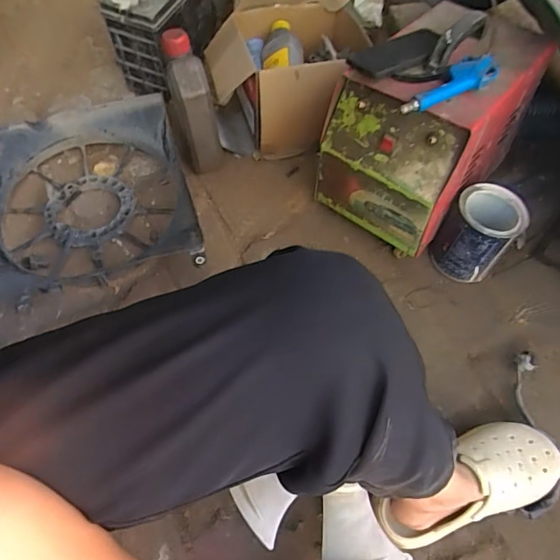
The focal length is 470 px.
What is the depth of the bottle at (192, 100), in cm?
84.5
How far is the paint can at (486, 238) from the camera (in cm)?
77.4
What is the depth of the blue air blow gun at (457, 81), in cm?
63.8
